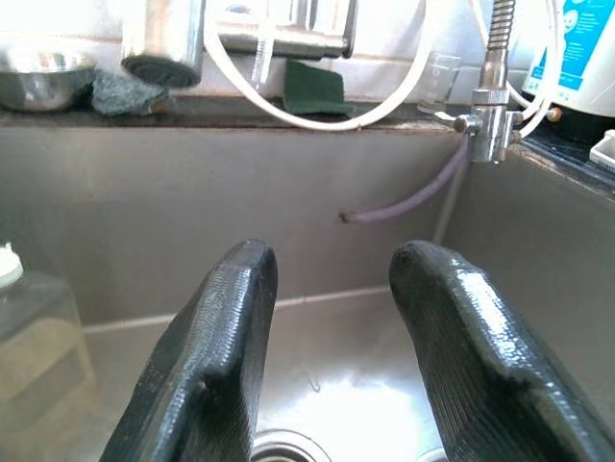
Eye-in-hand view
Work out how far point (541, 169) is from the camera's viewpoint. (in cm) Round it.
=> Point (541, 169) sits about 34 cm away.
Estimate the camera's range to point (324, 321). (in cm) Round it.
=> The depth is 46 cm.
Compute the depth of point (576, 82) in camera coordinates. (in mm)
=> 372 mm or so.
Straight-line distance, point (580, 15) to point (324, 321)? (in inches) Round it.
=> Best guess: 16 in.
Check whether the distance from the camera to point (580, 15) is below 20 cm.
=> no
